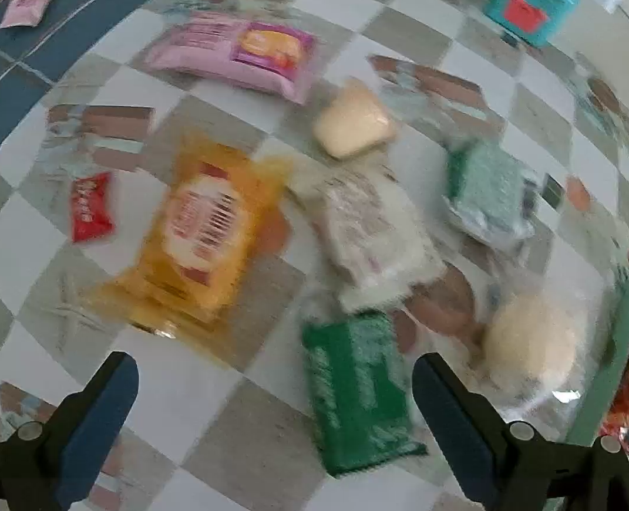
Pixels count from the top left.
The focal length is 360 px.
Quick one: depth of the spot at [504, 119]?
A. 6.1 centimeters
B. 23.4 centimeters
C. 11.9 centimeters
B.
Find the depth of the spot at [22, 66].
A. 45.1 centimeters
B. 20.7 centimeters
C. 30.6 centimeters
B.
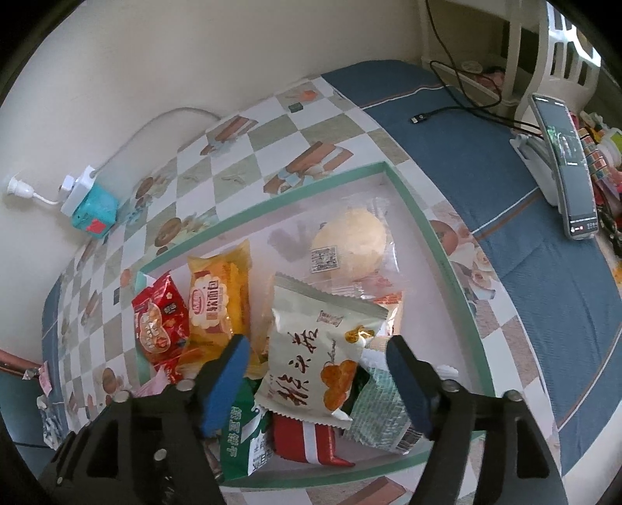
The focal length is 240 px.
Quick one: depth of the spot at [326, 467]?
A. 13.7 centimeters
B. 5.6 centimeters
C. 3.6 centimeters
D. 8.8 centimeters
A.
Find the depth of the spot at [343, 444].
A. 7.2 centimeters
B. 14.3 centimeters
C. 3.6 centimeters
D. 28.7 centimeters
B.
